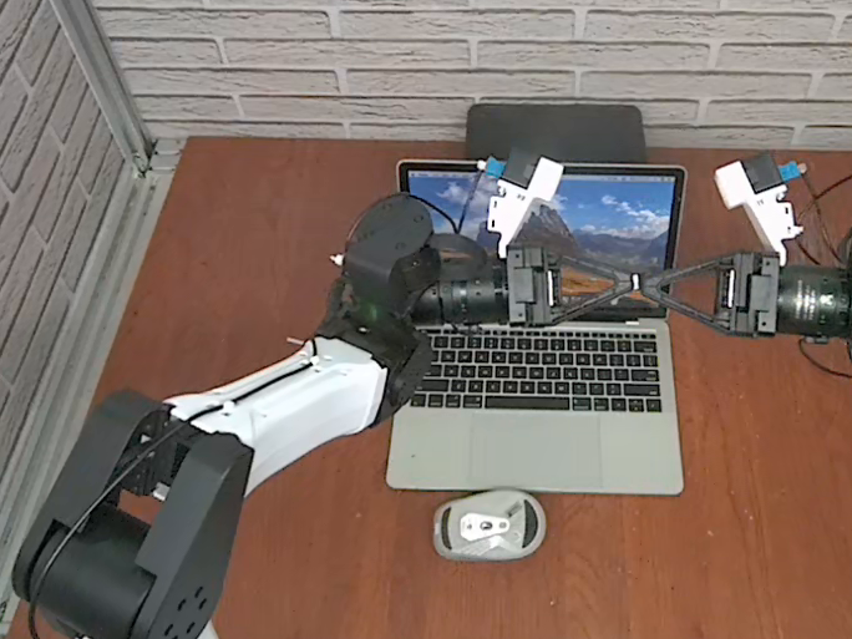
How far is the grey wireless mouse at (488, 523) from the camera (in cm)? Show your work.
Opposite edges: (429, 523), (546, 523)
True size: about 11.3 cm
Apparent size = 546 - 429 = 117 px
Focal length: about 900 px
Depth = focal length * true size / apparent size = 900 * 11.3 / 117 = 86.9 cm
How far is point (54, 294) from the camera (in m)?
1.064
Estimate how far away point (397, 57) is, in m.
1.159
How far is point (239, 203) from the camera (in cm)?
116.7
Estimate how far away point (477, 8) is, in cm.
109.6
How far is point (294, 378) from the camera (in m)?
0.599
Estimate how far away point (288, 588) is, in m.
0.864
